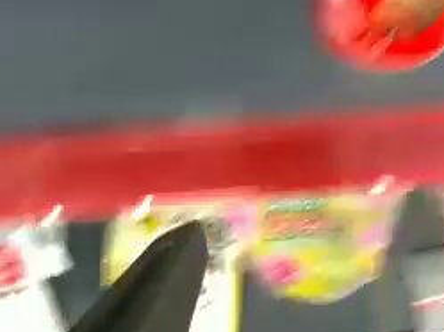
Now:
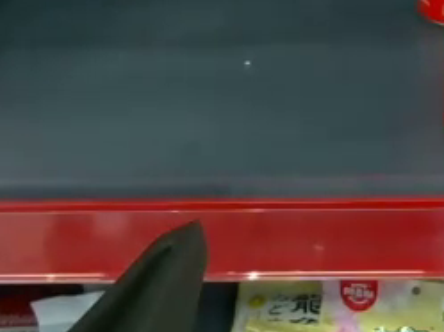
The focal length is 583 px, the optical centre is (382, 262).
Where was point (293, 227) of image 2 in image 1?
[170, 157]
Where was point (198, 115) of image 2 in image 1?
[31, 21]
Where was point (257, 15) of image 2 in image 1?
out of view
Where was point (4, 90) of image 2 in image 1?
out of view
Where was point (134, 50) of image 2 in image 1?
out of view
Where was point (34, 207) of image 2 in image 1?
out of view
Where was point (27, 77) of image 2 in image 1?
out of view
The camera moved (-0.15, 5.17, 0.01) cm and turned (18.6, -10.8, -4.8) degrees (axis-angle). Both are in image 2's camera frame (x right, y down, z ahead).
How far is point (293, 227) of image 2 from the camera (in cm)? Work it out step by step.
Match in image 1: (170, 157)
Lens distortion: small
With the camera's turn undone = (170, 157) rotated by (-18.6, 10.8, 4.8) degrees = (291, 337)
Parallax in y = 337 - 227 = 110 px
Pixels from centre = 337 - 262 = 75 px
Depth = (focal length · move down - pixels from centre · move ahead) / parallax = (583 · 5.17 - 75 · 0.01) / 110 = (3014.11 - 0.75) / 110 = 3013.36 / 110 = 27.4 cm
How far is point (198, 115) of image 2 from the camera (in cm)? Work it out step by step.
Match in image 1: (31, 21)
Lens distortion: too large to triangulate
Depth ≈ 31.1 cm
